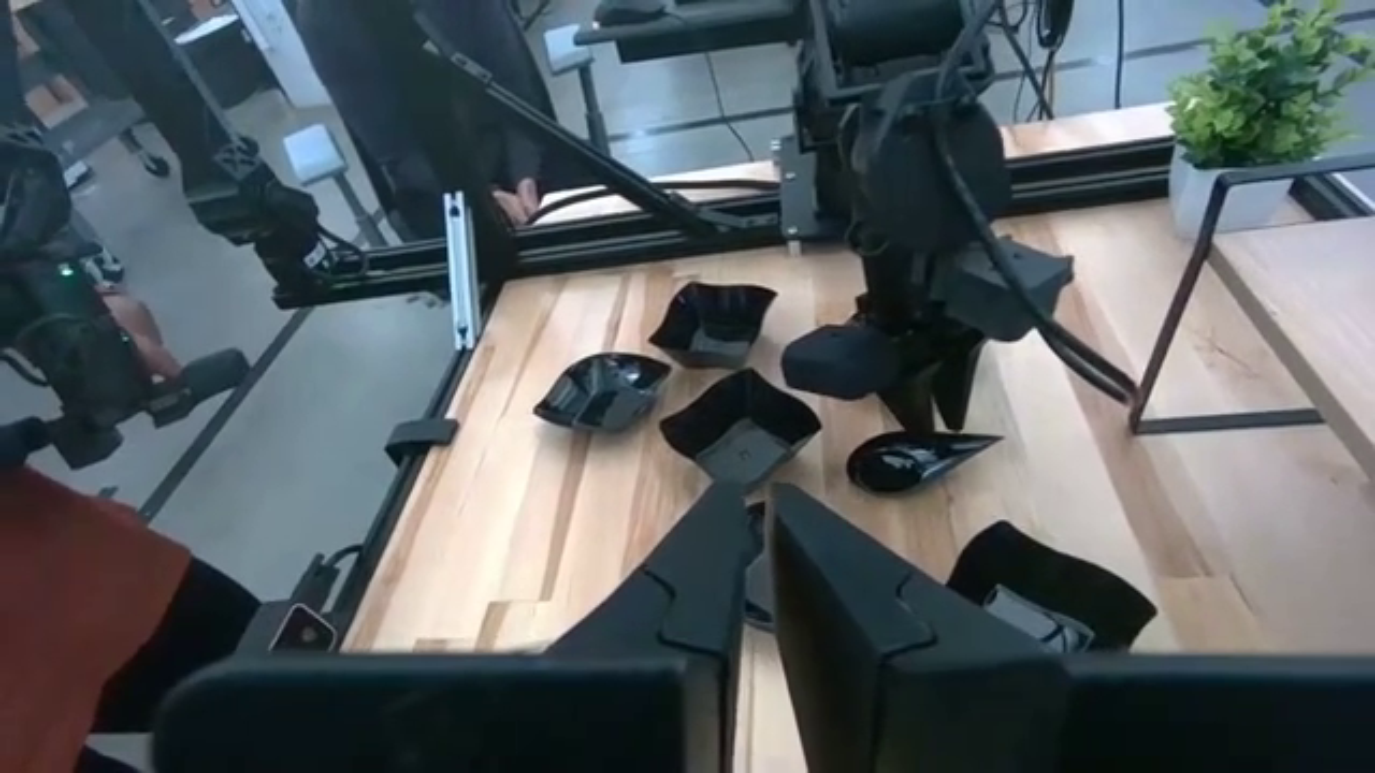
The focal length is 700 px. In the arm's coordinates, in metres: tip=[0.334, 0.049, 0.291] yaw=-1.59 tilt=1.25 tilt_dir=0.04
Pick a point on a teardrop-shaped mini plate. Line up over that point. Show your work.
Teardrop-shaped mini plate: at (899, 460)
Spot straight below the gripper: below the image
Offset right in the image ~ 0.079 m
Offset up in the image ~ 0.249 m
Image right, in the arm's axes = (cos(yaw), sin(yaw)) = (cos(-1.59), sin(-1.59)) = (-0.019, -1.000)
Image up, in the arm's axes = (-sin(yaw), cos(yaw)) = (1.000, -0.019)
Move = offset right * image right + offset up * image up = 0.079 * (-0.019, -1.000) + 0.249 * (1.000, -0.019) = (0.247, -0.084) m
Target = tip + move = (0.334, 0.049) + (0.247, -0.084) = (0.581, -0.035) m
Distance to move = sqrt(0.247**2 + (-0.084)**2) = 0.261 m
Already lined up (within 0.02 m)? 0.261 >= 0.02, so no
